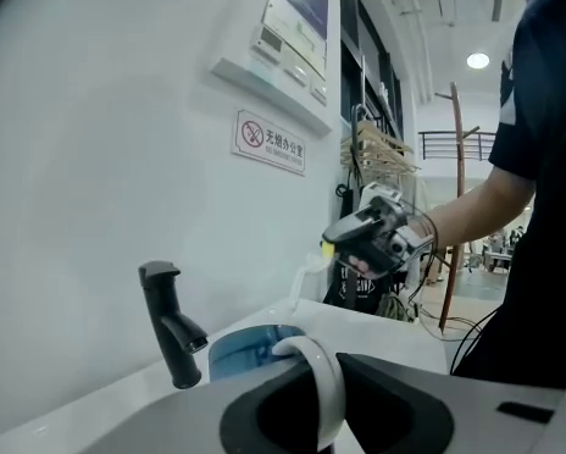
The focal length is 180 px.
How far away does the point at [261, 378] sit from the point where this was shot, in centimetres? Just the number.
6.5

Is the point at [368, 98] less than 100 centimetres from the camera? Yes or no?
no

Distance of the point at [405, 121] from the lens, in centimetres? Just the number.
345.2

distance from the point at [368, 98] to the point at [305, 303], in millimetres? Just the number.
2500

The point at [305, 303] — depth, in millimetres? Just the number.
469

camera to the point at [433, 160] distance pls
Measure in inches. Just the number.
135.6

